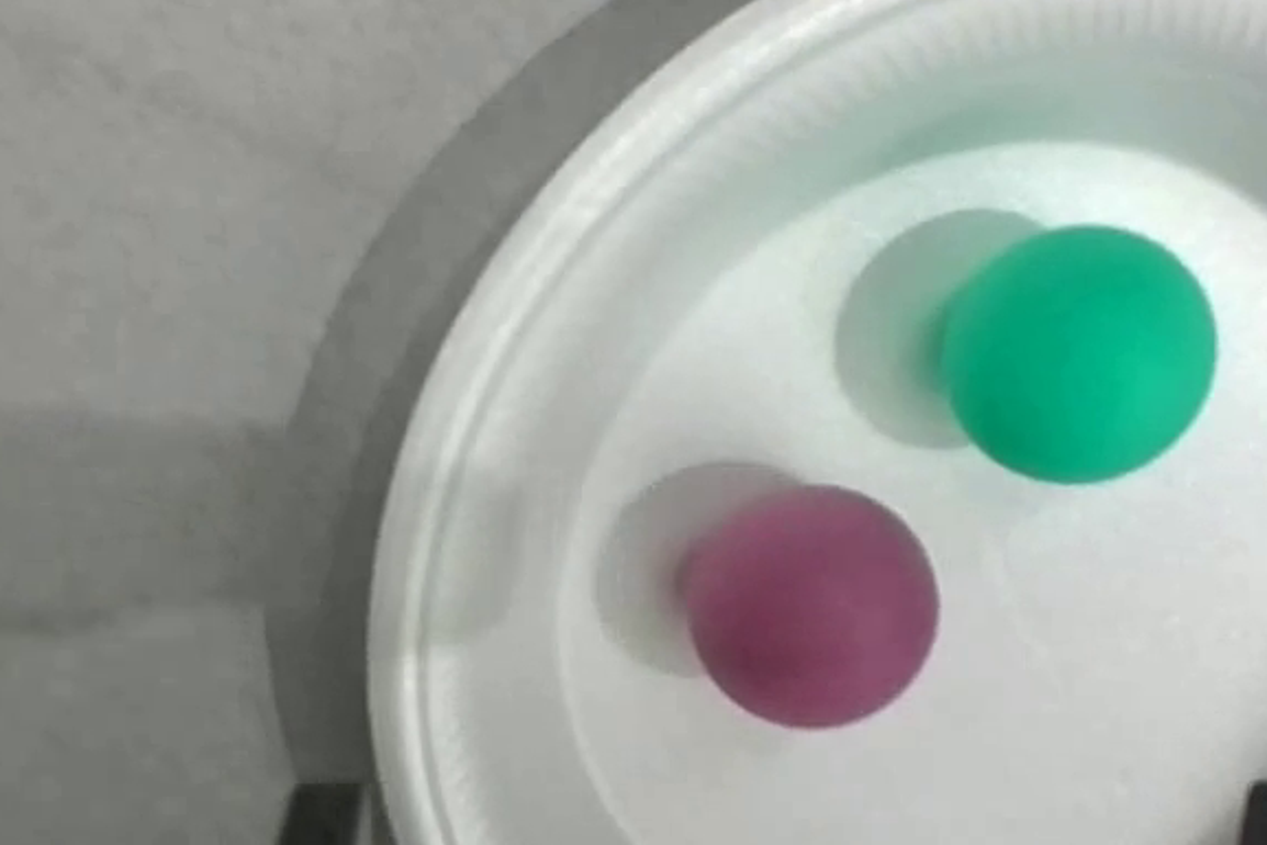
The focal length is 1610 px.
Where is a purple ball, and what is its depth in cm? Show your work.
Location: (802, 578)
Edges: (702, 662), (923, 551)
Span in pixels = √((923 − 702)² + (662 − 551)²) = 247 px
Actual span ≈ 3.8 cm
Depth = focal length × actual span ÷ span in pixels = 1610 × 3.8 ÷ 247 = 24.8 cm
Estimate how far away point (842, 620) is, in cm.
24.3
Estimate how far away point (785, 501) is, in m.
0.257
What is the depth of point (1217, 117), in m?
0.248
